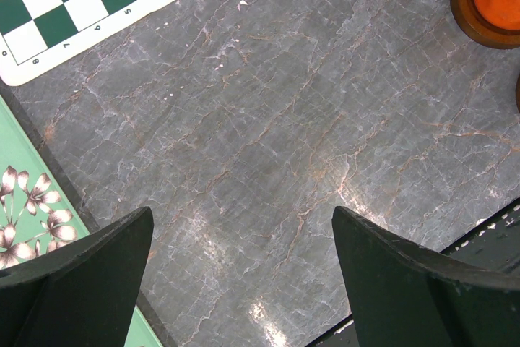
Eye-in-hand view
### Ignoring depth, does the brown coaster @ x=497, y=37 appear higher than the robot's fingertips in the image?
Yes

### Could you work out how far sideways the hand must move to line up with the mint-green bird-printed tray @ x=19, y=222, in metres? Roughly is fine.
Left by 0.23 metres

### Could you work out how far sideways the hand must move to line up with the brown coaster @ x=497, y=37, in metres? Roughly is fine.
Right by 0.26 metres

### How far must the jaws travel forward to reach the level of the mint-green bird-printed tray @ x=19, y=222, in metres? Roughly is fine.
0.09 metres

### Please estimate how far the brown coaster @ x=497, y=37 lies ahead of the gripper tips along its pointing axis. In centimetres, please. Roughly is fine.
22 centimetres

